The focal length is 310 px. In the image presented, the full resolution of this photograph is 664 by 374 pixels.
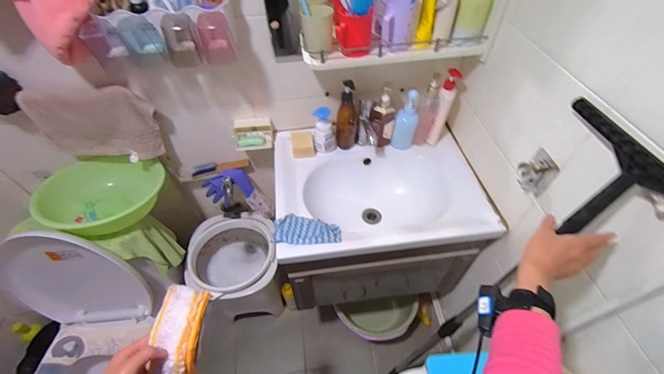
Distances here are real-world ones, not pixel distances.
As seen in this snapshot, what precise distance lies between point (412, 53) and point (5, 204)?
1496 mm

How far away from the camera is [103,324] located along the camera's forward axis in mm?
1073

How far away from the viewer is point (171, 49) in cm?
73.2

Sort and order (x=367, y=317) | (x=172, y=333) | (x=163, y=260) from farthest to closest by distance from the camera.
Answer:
(x=367, y=317)
(x=163, y=260)
(x=172, y=333)

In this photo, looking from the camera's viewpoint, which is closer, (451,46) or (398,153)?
(451,46)

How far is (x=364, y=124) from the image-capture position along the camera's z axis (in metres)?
0.971

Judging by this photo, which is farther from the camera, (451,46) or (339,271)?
(339,271)

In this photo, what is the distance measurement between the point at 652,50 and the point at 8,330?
87.76 inches

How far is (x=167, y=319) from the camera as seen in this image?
44.6 cm

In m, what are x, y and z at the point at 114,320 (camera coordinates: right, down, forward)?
(-0.760, 0.464, 1.078)

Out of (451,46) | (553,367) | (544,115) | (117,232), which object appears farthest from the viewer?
(117,232)

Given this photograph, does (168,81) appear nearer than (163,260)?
Yes

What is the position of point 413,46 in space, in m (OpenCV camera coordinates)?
(0.217, -0.373, 0.821)

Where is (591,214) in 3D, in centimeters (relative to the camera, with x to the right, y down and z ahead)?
(43.8, 4.6, 52.2)

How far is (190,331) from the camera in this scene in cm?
44.5

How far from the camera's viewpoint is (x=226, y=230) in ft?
4.338

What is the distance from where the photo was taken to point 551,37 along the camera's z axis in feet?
2.125

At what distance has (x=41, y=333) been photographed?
1229 mm

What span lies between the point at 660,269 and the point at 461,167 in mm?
579

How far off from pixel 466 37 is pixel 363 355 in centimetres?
129.6

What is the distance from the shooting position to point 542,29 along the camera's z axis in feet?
2.187

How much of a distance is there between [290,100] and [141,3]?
1.459 ft

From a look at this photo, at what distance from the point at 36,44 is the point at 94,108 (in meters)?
0.182
